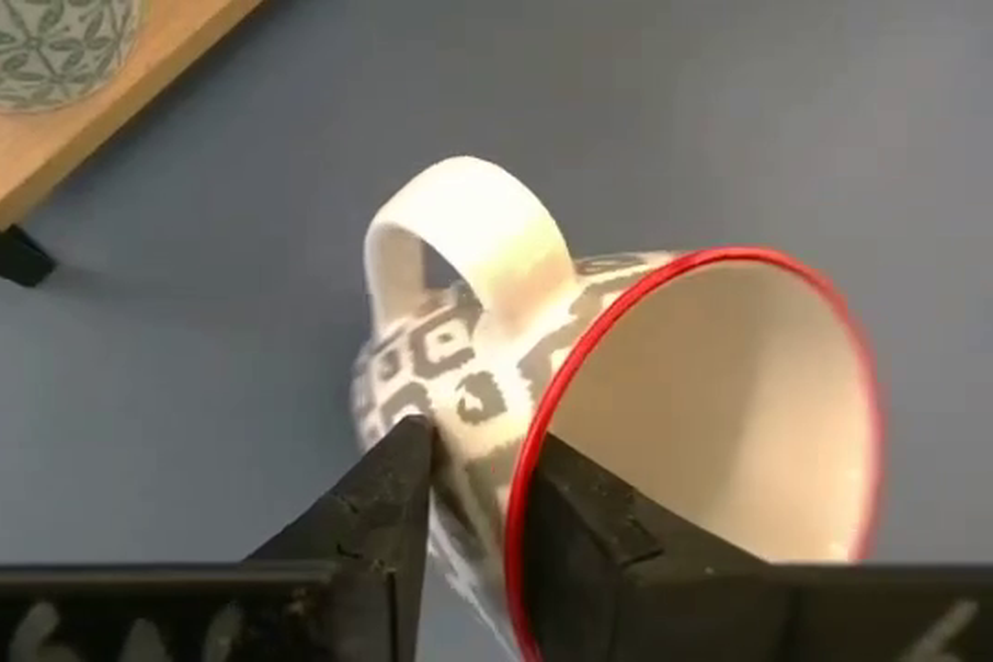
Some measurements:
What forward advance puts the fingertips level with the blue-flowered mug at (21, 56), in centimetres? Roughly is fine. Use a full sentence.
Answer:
Along the gripper's pointing direction, the blue-flowered mug at (21, 56) lies ahead of the fingertips by 4 centimetres.
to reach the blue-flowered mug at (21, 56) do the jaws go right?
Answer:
No
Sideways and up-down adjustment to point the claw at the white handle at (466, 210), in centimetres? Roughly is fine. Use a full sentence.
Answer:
Relative to where the gripper currently aims, the white handle at (466, 210) lies 0 centimetres left and 4 centimetres up.
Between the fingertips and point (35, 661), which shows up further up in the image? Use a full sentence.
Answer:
The fingertips are further up in the image.
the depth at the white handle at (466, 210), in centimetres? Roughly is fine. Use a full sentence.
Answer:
From where the picture was taken, the white handle at (466, 210) is about 9 centimetres away.
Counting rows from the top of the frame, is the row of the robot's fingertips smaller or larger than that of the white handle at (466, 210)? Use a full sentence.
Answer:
The row number is larger for the robot's fingertips.
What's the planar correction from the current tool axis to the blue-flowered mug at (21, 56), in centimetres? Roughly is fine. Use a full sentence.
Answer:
Aligning the claw with the blue-flowered mug at (21, 56) in the gripper's own frame takes 9 centimetres left and 7 centimetres up.
